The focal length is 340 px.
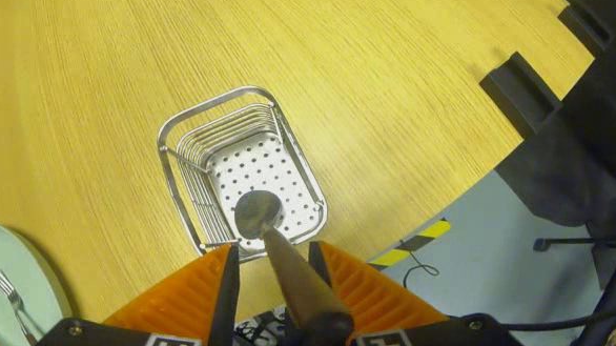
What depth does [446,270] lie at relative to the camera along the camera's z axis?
3.491 feet

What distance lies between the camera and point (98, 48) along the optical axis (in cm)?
31.5

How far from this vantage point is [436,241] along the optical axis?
1.08 meters

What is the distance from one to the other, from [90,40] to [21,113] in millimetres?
139

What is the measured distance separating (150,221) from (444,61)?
1.066 ft

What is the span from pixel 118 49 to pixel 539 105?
0.45 meters

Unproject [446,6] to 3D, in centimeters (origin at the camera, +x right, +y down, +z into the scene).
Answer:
(16.3, -20.3, 31.5)

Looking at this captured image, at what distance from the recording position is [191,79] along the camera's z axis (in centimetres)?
30.4

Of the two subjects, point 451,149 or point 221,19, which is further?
point 221,19

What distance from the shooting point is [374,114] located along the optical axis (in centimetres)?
29.0

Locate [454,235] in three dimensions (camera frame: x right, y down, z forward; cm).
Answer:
(50.7, 26.8, 108.8)

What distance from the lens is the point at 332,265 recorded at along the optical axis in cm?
13.0

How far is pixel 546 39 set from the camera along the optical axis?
0.991 feet

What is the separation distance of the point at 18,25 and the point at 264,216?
50.0cm

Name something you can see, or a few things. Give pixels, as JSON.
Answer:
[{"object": "wire cutlery holder", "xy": [197, 128]}, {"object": "fork", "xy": [15, 305]}, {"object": "spoon", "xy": [281, 255]}]

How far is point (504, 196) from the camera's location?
3.641 ft
